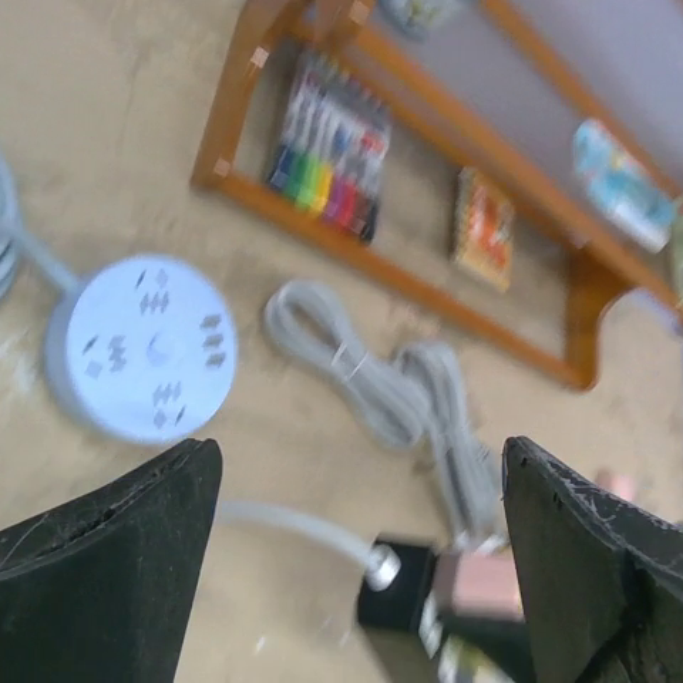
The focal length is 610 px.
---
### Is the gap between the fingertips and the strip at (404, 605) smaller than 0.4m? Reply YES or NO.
YES

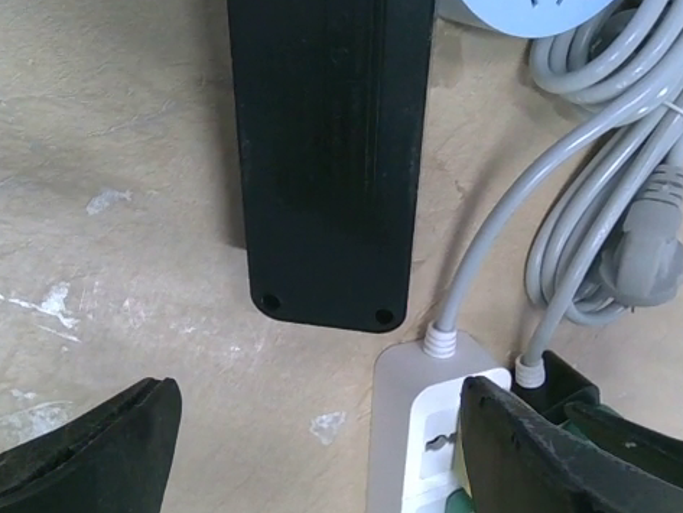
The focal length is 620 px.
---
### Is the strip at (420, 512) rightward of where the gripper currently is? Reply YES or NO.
YES

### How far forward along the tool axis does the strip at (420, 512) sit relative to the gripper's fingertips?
Approx. 0.026m.

